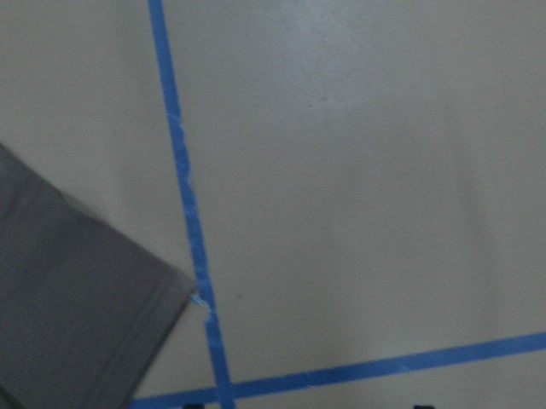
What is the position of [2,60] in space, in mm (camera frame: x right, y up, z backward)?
(-197, 103, -284)

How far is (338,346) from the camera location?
0.248 meters

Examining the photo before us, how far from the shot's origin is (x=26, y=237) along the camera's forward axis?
0.275 metres

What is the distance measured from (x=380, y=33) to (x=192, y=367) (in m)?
0.249

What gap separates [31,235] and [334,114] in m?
0.224

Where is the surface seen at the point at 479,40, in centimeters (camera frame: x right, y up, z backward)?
(12.9, 10.3, -24.9)

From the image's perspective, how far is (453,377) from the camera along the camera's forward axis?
0.242 m

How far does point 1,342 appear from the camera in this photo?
0.273 m

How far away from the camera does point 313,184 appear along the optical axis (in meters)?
0.255

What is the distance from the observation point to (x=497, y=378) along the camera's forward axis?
23.9 cm

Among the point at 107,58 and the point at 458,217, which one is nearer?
the point at 458,217

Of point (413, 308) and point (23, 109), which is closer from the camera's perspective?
point (413, 308)

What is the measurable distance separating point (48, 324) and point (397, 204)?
24.7 centimetres

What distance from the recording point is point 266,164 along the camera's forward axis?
25.9 centimetres

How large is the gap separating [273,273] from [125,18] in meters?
0.204

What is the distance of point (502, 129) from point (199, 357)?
24.1 cm

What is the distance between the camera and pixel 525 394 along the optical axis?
0.778 feet

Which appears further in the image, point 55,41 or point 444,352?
point 55,41

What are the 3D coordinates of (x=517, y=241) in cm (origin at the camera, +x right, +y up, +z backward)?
(14.9, -2.4, -24.1)

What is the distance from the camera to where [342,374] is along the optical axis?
247mm

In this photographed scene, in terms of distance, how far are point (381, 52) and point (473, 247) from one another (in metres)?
0.136
